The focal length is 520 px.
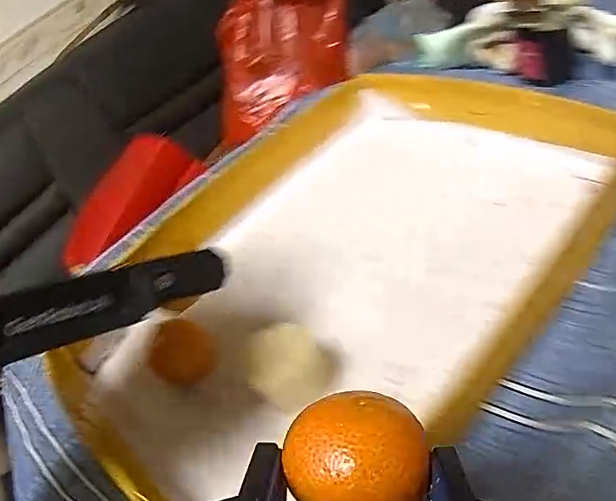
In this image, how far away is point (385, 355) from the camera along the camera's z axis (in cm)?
24.5

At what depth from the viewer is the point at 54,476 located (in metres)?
0.25

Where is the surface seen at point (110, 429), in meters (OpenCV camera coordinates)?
(-0.112, 0.096, 0.264)

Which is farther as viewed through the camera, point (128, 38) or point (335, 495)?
point (128, 38)

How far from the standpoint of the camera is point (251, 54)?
3.092 feet

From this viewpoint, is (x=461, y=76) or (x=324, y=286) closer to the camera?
(x=324, y=286)

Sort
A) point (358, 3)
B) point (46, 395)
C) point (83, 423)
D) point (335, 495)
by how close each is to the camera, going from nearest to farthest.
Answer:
point (335, 495), point (83, 423), point (46, 395), point (358, 3)

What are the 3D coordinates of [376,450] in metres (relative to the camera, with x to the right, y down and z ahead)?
(0.014, 0.042, 0.103)

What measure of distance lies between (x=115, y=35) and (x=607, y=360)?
1.29 m

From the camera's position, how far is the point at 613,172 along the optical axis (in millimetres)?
235

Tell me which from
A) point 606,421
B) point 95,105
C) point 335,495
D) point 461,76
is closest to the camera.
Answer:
point 335,495

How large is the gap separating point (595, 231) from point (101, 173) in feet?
3.42

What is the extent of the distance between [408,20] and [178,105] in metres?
0.56

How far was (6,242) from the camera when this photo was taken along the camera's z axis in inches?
40.05

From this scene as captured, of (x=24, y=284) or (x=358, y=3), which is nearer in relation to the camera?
(x=24, y=284)

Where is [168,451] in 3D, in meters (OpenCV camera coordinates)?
(-0.073, 0.101, 0.247)

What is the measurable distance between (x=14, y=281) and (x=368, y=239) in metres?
0.98

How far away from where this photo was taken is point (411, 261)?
0.29m

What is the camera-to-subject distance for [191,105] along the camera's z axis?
1197 mm

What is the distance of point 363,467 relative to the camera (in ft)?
0.33

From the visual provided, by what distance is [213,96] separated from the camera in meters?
1.22

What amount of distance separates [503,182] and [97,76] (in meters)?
1.07
